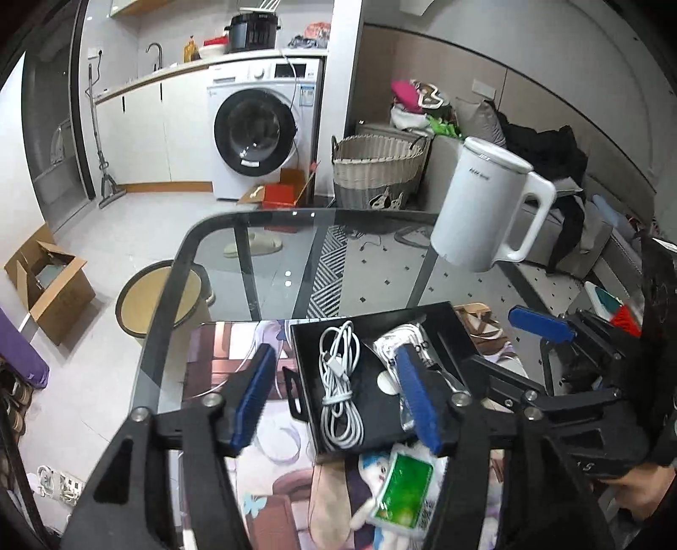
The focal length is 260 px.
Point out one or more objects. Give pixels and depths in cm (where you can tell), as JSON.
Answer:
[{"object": "white cable", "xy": [340, 380]}, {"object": "black tray", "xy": [440, 315], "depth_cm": 27.8}]

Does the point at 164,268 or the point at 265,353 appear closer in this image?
the point at 265,353

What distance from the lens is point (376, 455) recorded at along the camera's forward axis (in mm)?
189

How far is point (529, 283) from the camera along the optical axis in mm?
446

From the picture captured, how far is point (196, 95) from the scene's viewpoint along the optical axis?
3.410 feet

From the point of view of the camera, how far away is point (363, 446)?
16.6 centimetres

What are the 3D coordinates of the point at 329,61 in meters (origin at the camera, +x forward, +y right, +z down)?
(0.910, -0.033, -1.046)

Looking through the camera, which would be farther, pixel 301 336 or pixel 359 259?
pixel 359 259

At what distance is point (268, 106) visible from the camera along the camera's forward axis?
99.4 cm

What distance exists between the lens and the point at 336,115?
1.102 m

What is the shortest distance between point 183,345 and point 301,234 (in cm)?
32.3

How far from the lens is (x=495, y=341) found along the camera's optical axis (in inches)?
12.89

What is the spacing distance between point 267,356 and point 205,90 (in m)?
1.590

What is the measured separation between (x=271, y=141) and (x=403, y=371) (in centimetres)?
134.2

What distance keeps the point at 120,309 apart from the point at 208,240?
0.308 meters

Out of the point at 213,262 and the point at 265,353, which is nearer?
the point at 265,353

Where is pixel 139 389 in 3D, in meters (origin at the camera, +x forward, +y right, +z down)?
(0.224, -0.234, 0.129)

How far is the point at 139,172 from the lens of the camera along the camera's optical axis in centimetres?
139.0
